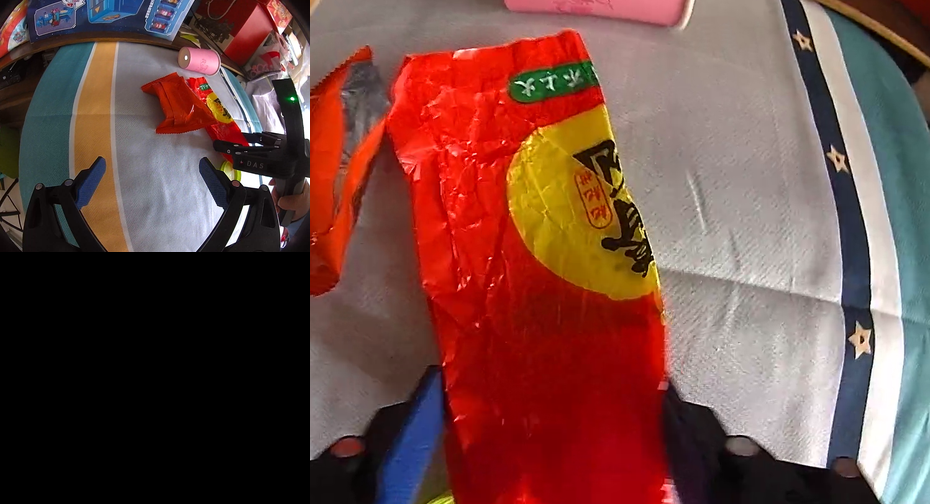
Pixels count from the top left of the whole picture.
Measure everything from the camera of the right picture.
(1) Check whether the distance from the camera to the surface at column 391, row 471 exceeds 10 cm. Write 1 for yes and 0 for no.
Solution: 0
